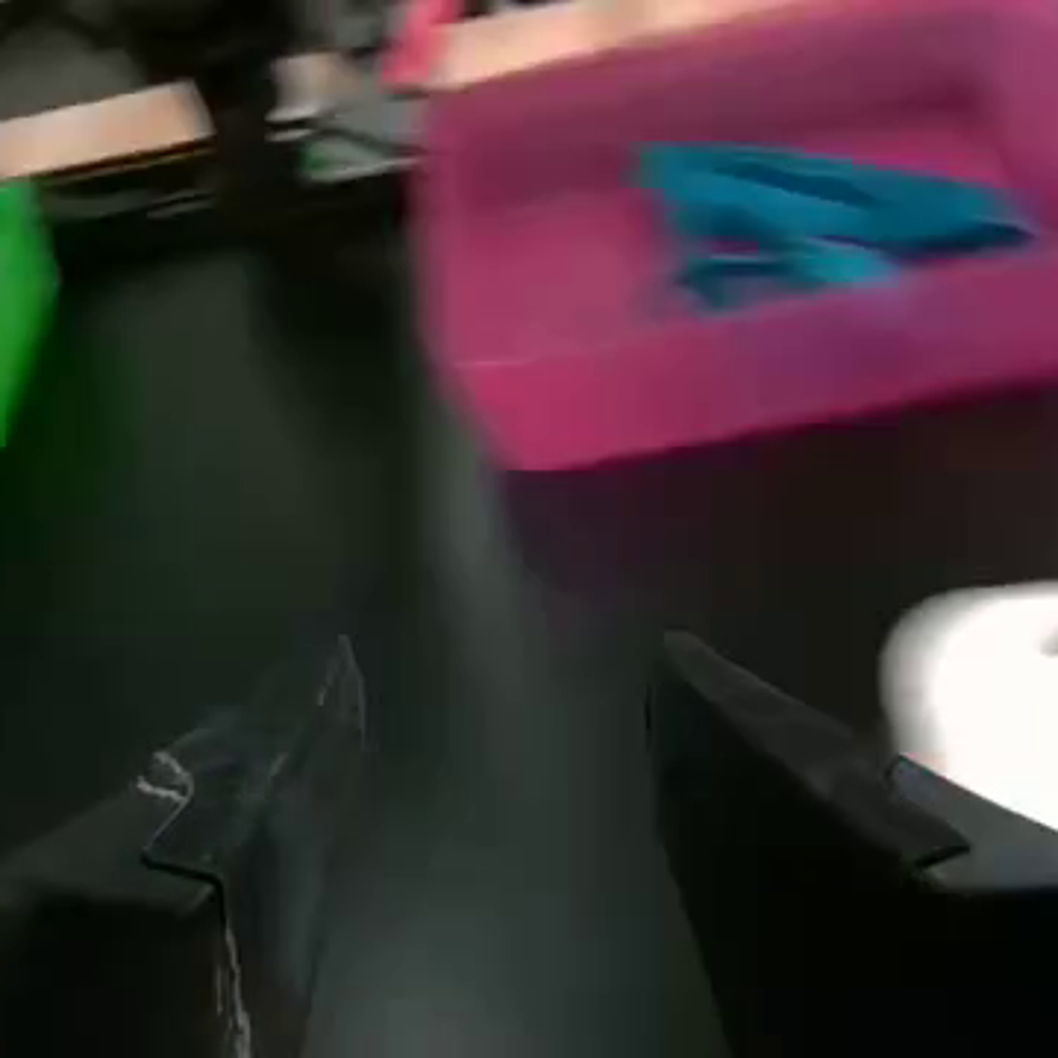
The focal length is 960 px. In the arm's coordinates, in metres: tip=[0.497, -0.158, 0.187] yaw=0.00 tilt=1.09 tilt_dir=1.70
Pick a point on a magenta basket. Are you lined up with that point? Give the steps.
Magenta basket: pixel (980, 89)
Spot straight below the gripper: (625, 1051)
Offset right in the picture: about 0.201 m
Offset up in the picture: about 0.353 m
Picture right, in the arm's axes = (cos(yaw), sin(yaw)) = (cos(0.00), sin(0.00)) = (1.000, 0.000)
Picture up, in the arm's axes = (-sin(yaw), cos(yaw)) = (0.000, 1.000)
Move = offset right * picture right + offset up * picture up = 0.201 * (1.000, 0.000) + 0.353 * (0.000, 1.000) = (0.201, 0.353) m
Goal = tip + move = (0.497, -0.158) + (0.201, 0.353) = (0.698, 0.195) m
Distance to move = sqrt(0.201^2 + 0.353^2) = 0.406 m
Lined up (within 0.02 m)? 0.406 >= 0.02, so no
